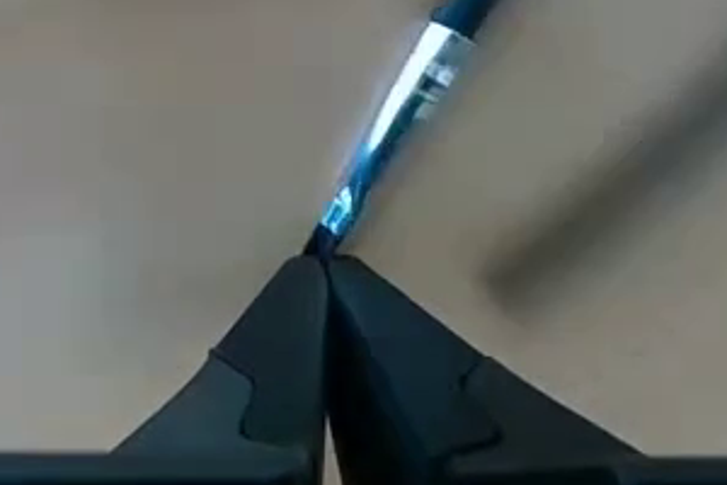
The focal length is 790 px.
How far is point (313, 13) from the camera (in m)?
0.10
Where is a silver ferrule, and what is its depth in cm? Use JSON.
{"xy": [439, 54], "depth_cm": 10.1}
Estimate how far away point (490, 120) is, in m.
0.10
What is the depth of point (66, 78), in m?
0.10
